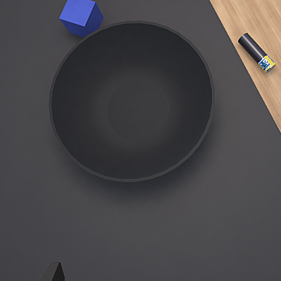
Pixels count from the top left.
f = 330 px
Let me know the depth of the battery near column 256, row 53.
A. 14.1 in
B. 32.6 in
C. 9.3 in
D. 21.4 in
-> A
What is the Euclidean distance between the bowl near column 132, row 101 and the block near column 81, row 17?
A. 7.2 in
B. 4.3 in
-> B
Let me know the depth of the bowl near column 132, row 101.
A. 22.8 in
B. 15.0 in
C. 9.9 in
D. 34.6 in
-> B
